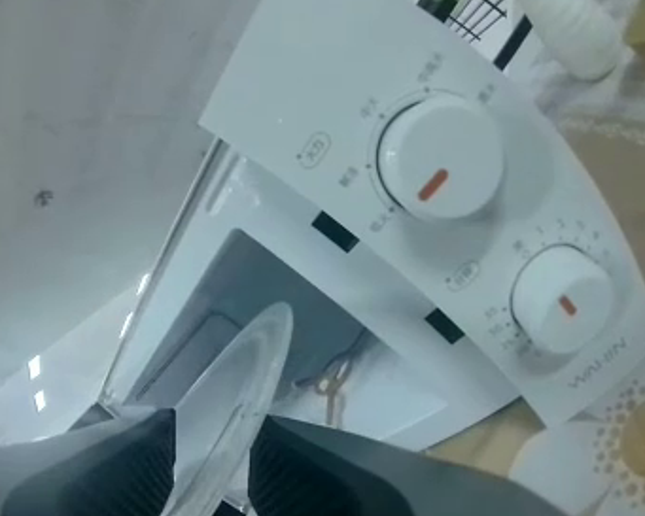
(1) distance from camera to the surface at (x=316, y=72) (inches)? No need to be exact. Number only.
Solution: 4
(2) Which one's nearer, the surface at (x=195, y=276) or the surface at (x=294, y=55)?
Solution: surface at (x=294, y=55)
(3) Is the surface at (x=110, y=301) at less than 300 in from the camera?
Solution: yes
(4) Which one's nearer, the surface at (x=4, y=337) or the surface at (x=46, y=250)?
Solution: surface at (x=4, y=337)
(5) Give me the direct distance from the surface at (x=316, y=72) to the surface at (x=4, y=337). Measure in inches. No need to be exact. Number only.
Solution: 126
(6) Depth to the surface at (x=453, y=316), please. Measure in inches. No need to be exact. Number only.
Solution: 5
